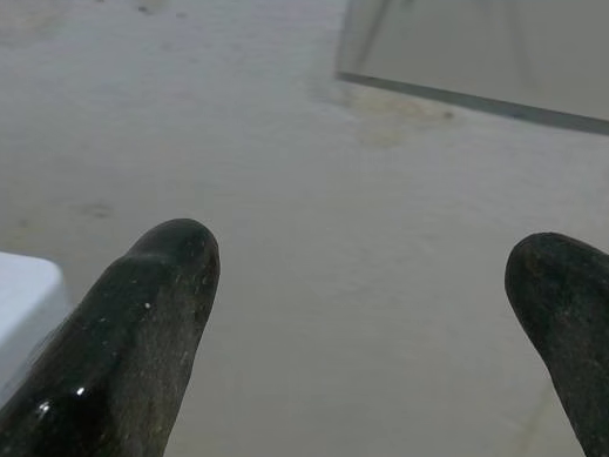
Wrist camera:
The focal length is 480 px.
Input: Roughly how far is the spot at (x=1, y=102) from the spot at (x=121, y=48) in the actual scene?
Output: 11.4 centimetres
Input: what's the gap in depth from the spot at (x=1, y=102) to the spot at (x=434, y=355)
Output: 8.4 centimetres
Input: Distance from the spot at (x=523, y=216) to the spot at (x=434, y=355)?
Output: 16.7 centimetres
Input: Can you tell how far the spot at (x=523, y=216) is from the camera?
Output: 38.9 centimetres
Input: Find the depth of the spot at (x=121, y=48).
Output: 35.8 centimetres
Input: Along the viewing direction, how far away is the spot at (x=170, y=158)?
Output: 39.8 centimetres
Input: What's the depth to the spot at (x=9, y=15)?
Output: 35.4 centimetres
